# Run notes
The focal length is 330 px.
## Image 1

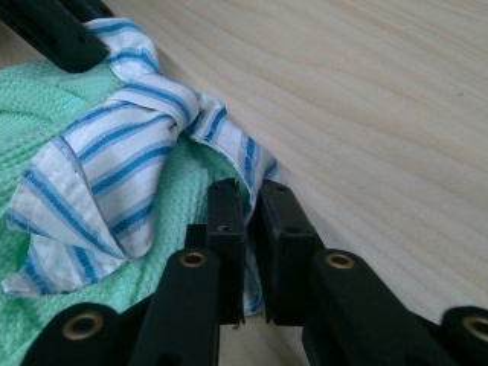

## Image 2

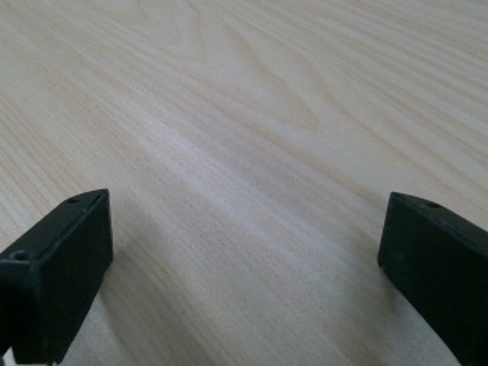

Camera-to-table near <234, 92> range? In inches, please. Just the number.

5.3

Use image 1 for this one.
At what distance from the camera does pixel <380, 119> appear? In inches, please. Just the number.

5.4

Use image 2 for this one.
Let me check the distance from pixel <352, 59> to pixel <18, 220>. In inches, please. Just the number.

5.7

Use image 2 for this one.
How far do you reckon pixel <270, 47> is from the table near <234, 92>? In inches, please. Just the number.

1.2

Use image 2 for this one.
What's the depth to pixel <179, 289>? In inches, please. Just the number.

3.8

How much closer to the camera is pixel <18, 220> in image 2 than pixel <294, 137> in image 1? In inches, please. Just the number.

1.3

